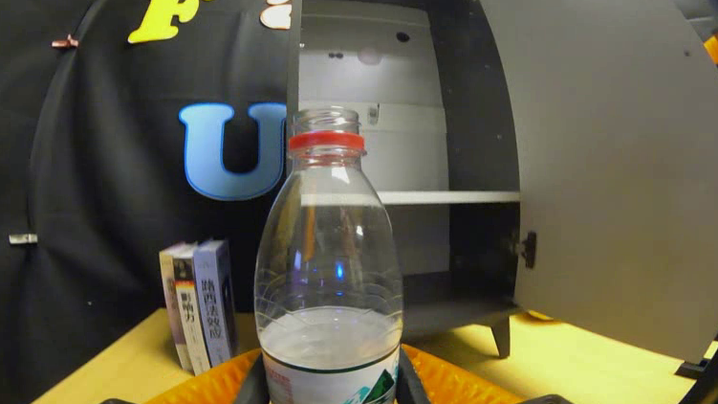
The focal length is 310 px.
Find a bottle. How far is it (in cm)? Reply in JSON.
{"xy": [329, 307], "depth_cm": 9.8}
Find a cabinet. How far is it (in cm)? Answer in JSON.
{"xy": [389, 135], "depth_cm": 66.8}
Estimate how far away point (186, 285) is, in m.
0.399
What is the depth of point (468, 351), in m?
0.485
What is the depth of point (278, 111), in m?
0.807
